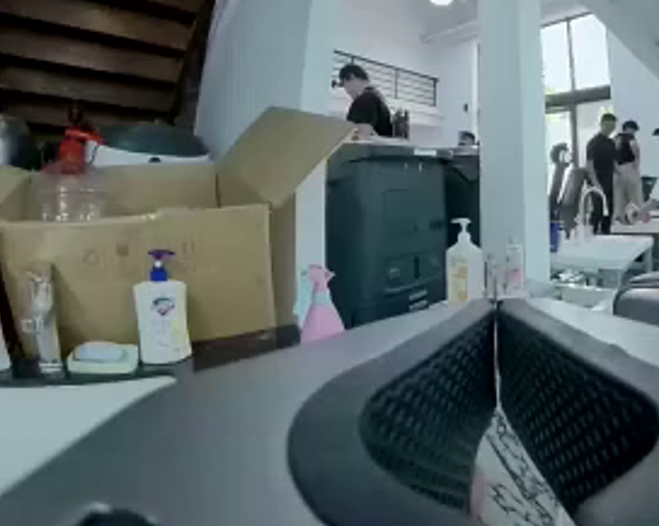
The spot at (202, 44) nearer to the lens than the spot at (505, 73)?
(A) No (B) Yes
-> A
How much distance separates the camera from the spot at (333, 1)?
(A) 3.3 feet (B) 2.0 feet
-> A
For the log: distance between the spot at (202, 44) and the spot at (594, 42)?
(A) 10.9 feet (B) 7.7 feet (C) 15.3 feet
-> C
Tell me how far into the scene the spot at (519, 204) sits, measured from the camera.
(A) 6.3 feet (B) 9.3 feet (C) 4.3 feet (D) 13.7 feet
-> C
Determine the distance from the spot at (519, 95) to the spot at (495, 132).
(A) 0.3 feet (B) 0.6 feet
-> B
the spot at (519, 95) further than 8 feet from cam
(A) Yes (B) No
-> B
